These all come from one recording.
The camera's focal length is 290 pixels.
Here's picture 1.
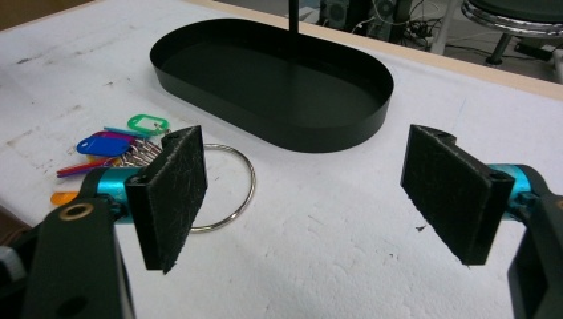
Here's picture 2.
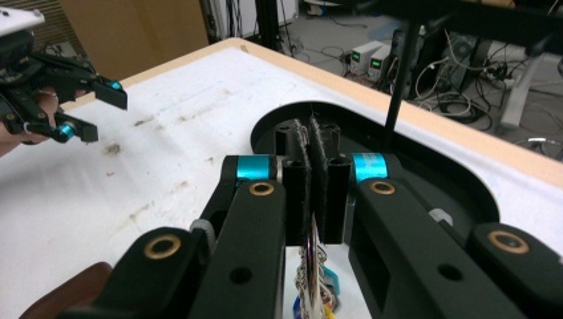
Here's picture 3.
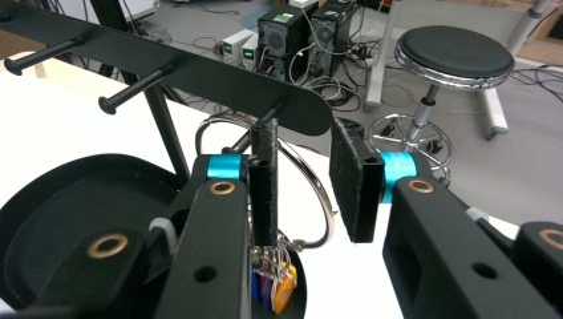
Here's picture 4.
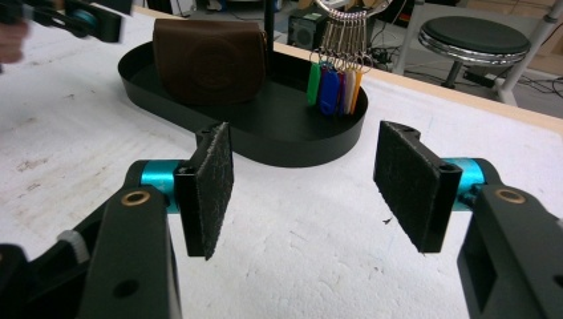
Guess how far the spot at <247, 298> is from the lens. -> 171 mm
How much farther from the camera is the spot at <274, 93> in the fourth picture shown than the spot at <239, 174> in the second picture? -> 250 mm
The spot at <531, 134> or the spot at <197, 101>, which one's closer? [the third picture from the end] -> the spot at <197, 101>
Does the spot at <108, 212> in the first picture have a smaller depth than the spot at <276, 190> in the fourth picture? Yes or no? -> yes
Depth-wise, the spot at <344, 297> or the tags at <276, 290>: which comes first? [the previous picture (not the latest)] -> the tags at <276, 290>
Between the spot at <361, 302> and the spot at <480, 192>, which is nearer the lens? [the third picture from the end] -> the spot at <361, 302>
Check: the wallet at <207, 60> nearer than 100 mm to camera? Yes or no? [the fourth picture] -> no
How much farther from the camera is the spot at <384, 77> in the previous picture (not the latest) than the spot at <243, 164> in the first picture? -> 1423 mm
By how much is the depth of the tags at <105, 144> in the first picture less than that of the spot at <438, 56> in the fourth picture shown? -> 1755 mm
